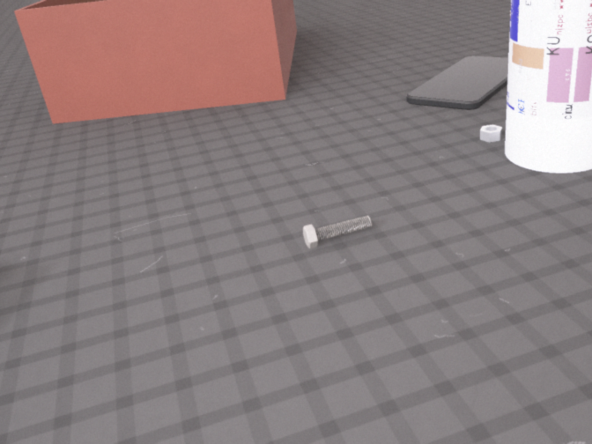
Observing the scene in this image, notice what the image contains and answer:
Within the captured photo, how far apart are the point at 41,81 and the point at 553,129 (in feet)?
1.717

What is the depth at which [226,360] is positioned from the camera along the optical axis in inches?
11.35

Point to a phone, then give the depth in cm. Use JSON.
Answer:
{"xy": [463, 84], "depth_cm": 59.7}

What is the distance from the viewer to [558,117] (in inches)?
15.64

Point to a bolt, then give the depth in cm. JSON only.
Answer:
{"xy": [334, 230], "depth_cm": 36.9}

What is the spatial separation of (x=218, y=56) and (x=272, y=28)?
0.066m

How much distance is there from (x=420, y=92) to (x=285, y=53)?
202 millimetres

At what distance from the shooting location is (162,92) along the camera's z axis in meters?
0.655

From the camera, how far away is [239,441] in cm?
24.4

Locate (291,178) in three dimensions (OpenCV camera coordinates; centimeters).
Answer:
(-0.4, -3.4, 46.6)

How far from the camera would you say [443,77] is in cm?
62.5

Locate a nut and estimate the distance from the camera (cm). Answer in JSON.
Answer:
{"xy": [491, 133], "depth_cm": 47.5}

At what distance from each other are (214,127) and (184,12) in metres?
0.124

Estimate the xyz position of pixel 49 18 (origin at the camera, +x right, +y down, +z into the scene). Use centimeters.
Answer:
(-25.0, -20.8, 62.2)

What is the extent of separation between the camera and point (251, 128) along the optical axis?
1.912ft

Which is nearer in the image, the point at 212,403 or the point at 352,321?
the point at 212,403

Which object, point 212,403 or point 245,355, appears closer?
point 212,403

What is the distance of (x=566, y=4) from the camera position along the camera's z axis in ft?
1.191

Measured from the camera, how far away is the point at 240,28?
24.37 inches

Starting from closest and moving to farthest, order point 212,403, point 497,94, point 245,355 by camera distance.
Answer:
point 212,403 → point 245,355 → point 497,94
